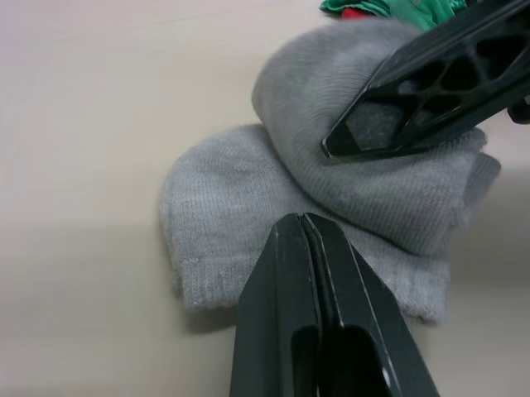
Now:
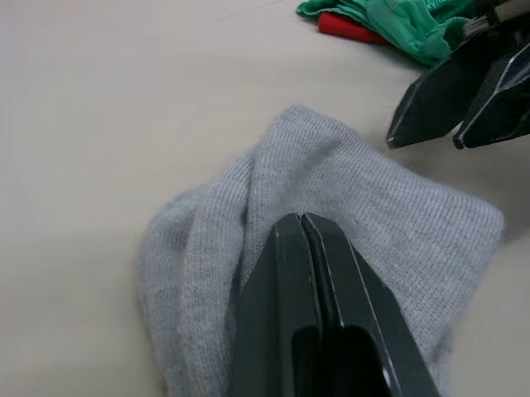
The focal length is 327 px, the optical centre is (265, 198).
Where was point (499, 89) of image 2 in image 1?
moved
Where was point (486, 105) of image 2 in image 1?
moved
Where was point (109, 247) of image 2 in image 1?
[140, 189]
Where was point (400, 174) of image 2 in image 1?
moved
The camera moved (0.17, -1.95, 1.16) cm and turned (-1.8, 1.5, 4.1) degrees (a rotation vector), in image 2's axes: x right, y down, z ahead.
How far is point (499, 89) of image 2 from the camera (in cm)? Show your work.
Same point in image 1: it moved, so can't triangulate
Depth: about 10.1 cm
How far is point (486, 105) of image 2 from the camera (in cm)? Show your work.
Same point in image 1: it moved, so can't triangulate
Depth: about 10.1 cm
